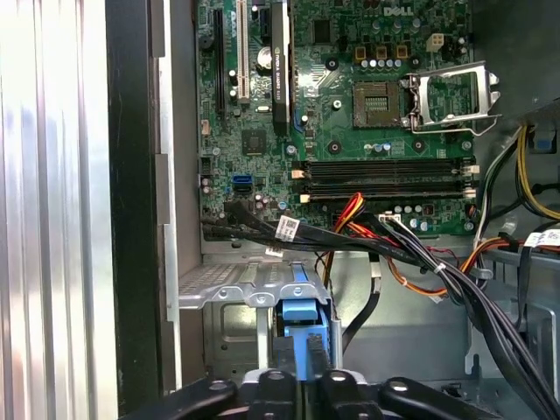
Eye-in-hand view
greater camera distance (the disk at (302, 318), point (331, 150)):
point (331, 150)
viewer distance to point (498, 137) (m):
0.317
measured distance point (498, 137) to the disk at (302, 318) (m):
0.272
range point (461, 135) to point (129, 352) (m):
0.305
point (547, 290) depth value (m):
0.227
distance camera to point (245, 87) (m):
0.296
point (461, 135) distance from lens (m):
0.307
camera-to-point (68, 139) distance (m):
0.324
